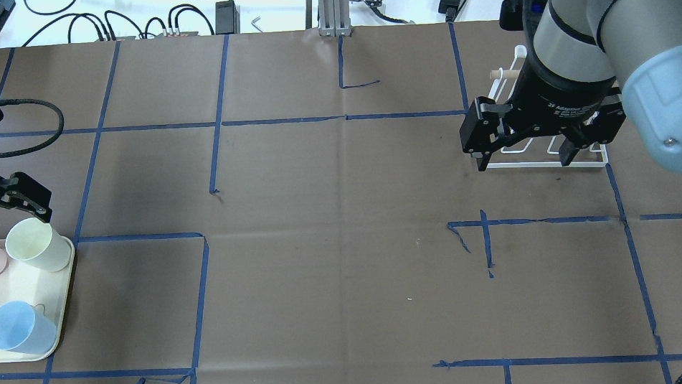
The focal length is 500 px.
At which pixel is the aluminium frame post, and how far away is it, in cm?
(334, 20), 103.2 cm
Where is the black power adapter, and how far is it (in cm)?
(226, 13), 121.7 cm
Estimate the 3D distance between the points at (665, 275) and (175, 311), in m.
0.81
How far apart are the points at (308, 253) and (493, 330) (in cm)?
32.8
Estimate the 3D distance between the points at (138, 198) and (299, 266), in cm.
33.9
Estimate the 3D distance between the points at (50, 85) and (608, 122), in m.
1.06
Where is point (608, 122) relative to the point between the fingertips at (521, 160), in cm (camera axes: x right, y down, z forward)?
5.3, -2.4, -8.3
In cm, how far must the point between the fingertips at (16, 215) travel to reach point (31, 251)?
17.2
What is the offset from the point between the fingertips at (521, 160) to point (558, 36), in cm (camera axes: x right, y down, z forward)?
-4.6, -6.2, -19.4
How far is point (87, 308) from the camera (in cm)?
85.3
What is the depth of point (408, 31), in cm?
106.2
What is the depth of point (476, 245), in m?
0.86
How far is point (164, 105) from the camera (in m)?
1.03
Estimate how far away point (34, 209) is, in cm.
66.2
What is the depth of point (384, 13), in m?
1.20
